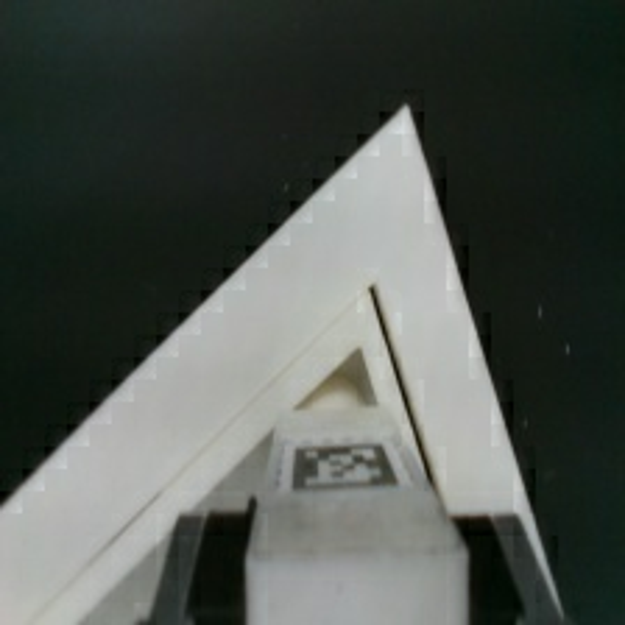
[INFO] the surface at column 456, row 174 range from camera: 150 millimetres.
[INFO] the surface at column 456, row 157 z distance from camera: 150 millimetres.
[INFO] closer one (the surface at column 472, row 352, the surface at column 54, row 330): The surface at column 472, row 352.
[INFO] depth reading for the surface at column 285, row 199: 152 millimetres.
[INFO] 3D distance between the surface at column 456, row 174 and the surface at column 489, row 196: 12 millimetres.
